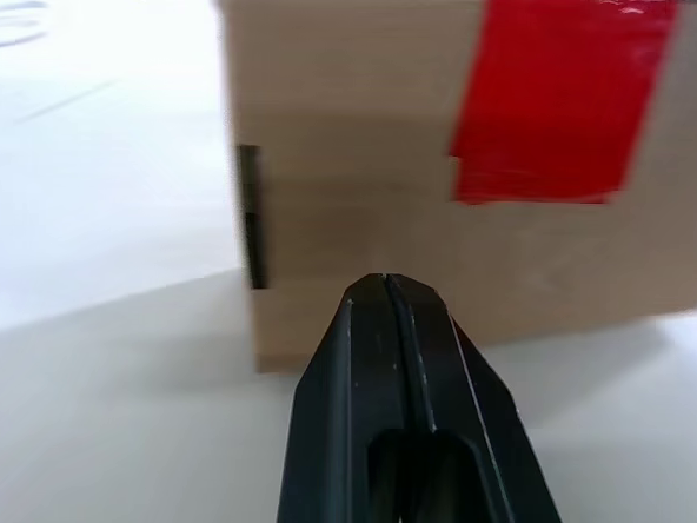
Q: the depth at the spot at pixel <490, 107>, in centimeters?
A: approximately 9.2 centimeters
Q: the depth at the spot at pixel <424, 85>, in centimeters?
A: approximately 8.7 centimeters
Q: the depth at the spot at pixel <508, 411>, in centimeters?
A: approximately 6.1 centimeters
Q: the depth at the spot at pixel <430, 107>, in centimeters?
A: approximately 8.9 centimeters
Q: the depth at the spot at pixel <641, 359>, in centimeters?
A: approximately 14.3 centimeters
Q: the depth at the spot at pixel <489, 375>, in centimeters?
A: approximately 6.5 centimeters
